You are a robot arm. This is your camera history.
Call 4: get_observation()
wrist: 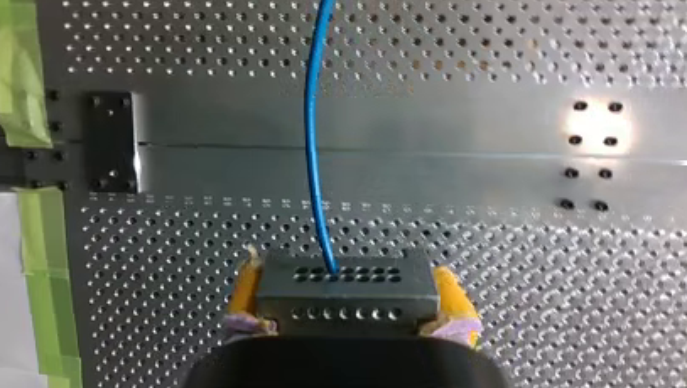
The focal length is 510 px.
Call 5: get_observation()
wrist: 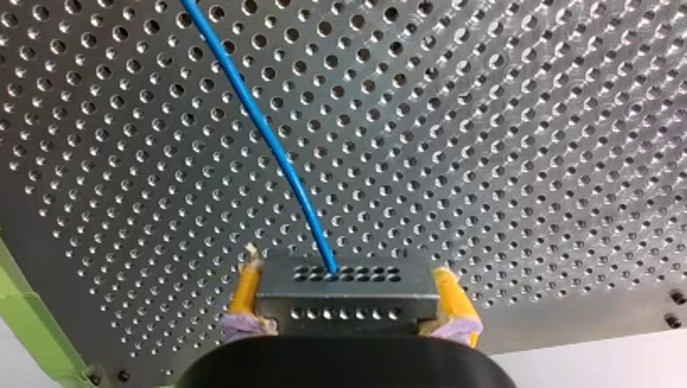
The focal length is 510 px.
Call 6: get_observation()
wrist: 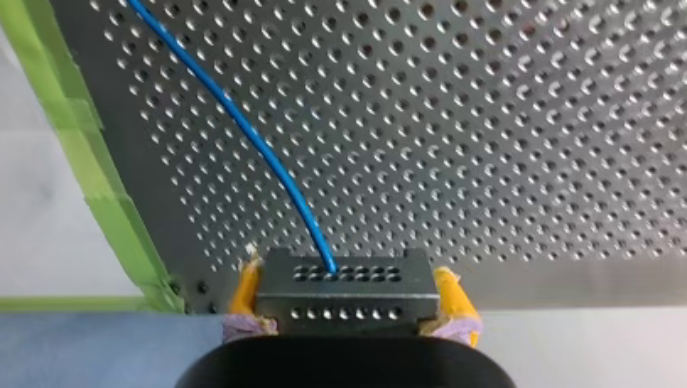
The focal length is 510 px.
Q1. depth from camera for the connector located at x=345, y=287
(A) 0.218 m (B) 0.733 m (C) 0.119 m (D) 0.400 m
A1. C

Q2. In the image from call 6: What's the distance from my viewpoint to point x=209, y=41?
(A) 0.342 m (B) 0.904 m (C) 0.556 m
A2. A

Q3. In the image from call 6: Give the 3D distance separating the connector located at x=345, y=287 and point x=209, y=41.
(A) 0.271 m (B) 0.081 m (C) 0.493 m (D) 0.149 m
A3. A

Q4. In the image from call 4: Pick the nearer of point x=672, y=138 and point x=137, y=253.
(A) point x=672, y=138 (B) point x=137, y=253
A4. A

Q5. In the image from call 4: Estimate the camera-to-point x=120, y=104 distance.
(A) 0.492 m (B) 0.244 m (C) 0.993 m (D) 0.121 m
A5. A

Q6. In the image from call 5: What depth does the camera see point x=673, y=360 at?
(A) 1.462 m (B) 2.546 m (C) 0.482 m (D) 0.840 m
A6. C

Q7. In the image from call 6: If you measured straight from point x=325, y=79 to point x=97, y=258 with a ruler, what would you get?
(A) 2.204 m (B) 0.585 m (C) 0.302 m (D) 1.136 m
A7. C

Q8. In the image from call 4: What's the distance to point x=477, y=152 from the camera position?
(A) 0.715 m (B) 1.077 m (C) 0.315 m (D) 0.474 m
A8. D

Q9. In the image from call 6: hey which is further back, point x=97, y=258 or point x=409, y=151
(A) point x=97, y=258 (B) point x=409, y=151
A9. A

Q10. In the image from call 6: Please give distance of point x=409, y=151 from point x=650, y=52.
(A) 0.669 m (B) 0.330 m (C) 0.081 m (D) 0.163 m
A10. D

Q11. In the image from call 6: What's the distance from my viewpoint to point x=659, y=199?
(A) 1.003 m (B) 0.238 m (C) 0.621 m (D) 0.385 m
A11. D

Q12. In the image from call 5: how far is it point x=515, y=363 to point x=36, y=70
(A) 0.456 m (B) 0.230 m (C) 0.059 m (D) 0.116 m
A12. A

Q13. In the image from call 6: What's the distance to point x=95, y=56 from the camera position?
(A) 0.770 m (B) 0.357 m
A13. B

